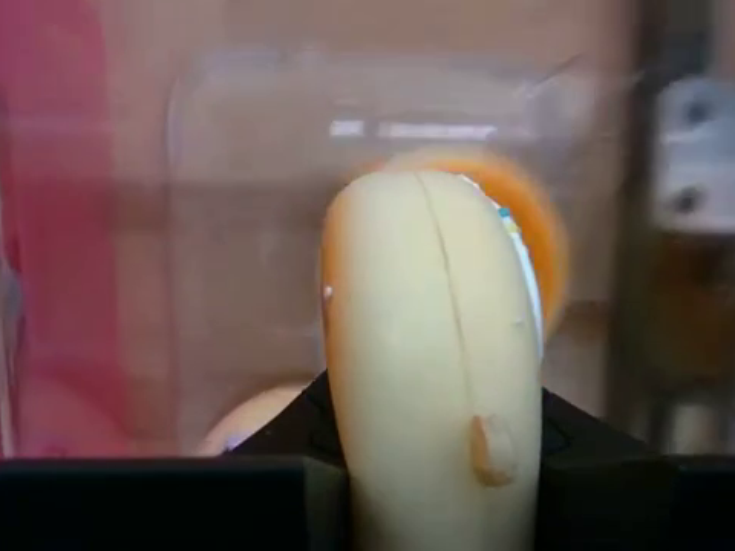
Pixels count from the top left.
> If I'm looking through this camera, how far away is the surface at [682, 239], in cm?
17.4
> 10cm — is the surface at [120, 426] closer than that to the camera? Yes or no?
No.
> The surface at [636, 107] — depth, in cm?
19.0
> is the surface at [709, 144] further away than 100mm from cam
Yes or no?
Yes.
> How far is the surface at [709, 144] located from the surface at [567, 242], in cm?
6.0
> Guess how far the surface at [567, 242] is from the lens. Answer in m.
0.202
